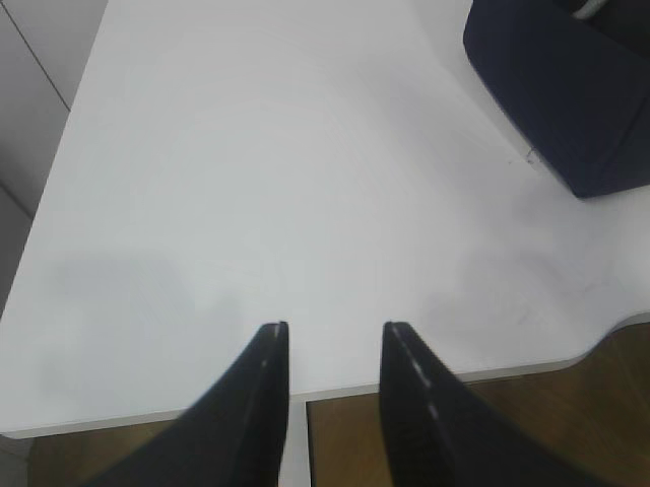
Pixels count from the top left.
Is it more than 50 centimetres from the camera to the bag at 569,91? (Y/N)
N.
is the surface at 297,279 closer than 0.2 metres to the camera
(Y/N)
N.
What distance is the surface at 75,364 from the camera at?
I'd say 36.0 centimetres.
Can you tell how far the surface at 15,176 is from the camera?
Maybe 89.0 centimetres.
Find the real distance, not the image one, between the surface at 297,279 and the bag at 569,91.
It's about 24.4 centimetres.
